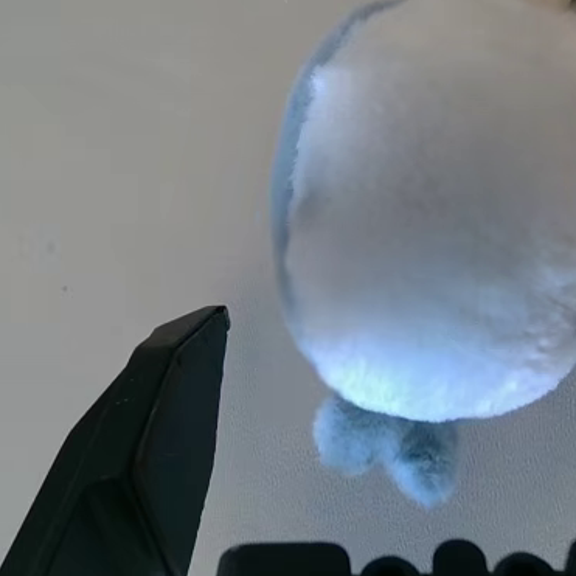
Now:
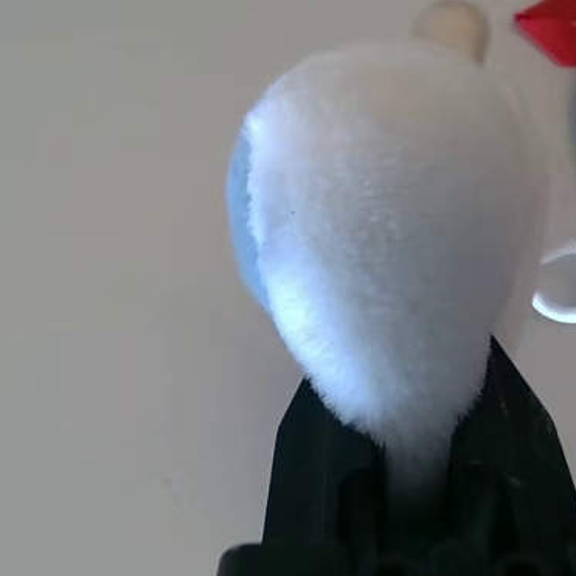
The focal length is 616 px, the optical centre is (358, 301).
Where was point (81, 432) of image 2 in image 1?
out of view
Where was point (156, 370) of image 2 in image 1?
out of view
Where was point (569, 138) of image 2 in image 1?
out of view
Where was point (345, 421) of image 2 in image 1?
moved
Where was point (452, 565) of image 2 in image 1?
on the gripper
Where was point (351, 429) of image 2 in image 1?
on the gripper
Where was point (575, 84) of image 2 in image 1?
out of view
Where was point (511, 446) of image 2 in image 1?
on the gripper
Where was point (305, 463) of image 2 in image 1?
on the gripper
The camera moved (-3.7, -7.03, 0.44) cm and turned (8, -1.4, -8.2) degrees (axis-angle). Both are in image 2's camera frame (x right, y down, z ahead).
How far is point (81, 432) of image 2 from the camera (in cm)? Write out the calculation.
In image 1: out of view, so can't triangulate
Depth ≈ 18.6 cm
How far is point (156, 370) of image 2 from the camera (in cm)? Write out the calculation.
In image 1: out of view, so can't triangulate
Depth ≈ 18.9 cm
